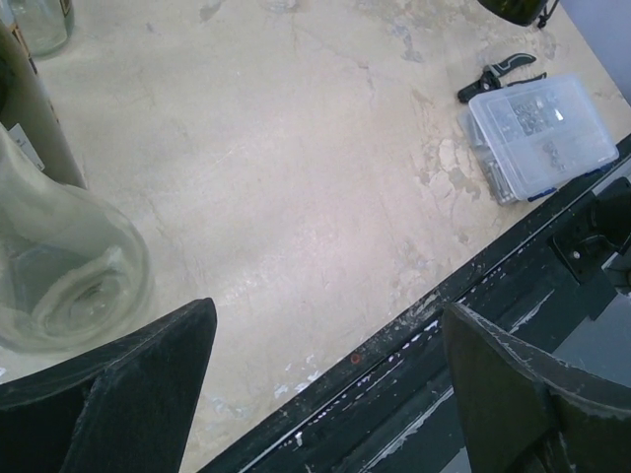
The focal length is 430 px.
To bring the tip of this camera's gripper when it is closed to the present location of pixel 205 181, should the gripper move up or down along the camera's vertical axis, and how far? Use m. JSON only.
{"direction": "up", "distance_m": 0.075}

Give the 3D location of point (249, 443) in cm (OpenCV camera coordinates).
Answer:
(-5.3, 16.9, 34.9)

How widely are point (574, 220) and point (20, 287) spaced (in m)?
0.569

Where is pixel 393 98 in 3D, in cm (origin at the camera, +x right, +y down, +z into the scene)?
(9.4, -16.4, 49.9)

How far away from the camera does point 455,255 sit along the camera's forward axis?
0.462 meters

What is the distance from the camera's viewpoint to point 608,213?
497mm

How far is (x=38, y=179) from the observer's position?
13.4 centimetres

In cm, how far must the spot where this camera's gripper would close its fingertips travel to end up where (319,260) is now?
26.4

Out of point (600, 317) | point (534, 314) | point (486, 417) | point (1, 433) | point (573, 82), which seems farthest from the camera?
point (573, 82)

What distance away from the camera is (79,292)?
0.579 feet

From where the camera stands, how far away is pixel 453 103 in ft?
1.729

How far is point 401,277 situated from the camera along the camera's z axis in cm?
43.4

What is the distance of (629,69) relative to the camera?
67.0 centimetres

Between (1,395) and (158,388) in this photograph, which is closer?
(1,395)

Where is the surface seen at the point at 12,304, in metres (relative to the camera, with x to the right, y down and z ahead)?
(-0.108, 0.024, 0.160)

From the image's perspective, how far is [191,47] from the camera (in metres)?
0.435

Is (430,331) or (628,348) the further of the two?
(628,348)

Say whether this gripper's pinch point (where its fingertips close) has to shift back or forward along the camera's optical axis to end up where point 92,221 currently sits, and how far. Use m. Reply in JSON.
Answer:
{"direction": "forward", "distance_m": 0.036}

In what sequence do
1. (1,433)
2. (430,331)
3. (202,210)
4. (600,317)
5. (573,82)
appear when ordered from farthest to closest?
(573,82)
(600,317)
(430,331)
(202,210)
(1,433)

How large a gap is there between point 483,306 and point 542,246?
0.413ft

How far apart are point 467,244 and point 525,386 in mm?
417

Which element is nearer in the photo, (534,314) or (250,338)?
(250,338)

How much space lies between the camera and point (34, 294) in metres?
0.157

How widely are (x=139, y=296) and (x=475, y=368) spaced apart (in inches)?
7.40

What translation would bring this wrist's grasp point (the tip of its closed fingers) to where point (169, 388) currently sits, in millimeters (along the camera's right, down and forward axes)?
(-42, 14, -36)

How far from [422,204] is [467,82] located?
202 millimetres

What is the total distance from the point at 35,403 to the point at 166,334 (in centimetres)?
4.4
